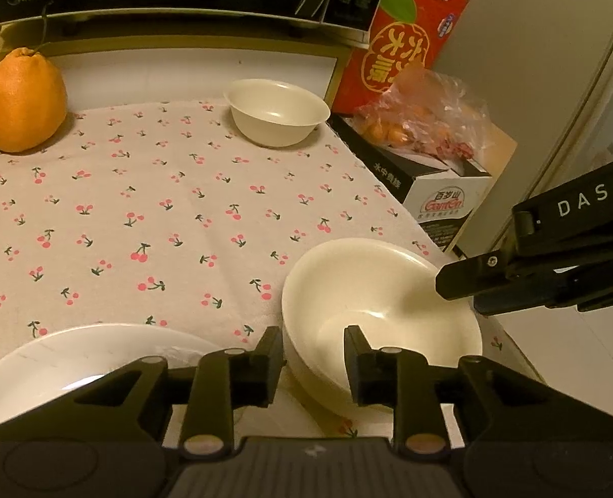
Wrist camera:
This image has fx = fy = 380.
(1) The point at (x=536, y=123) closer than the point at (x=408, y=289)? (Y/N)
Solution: N.
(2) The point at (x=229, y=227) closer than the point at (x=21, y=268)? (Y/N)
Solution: N.
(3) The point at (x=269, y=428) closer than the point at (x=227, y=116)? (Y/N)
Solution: Y.
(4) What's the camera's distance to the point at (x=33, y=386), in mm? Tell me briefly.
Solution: Around 136 millimeters.
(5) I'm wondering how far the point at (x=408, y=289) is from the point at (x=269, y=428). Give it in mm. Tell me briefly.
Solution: roughly 113 millimeters
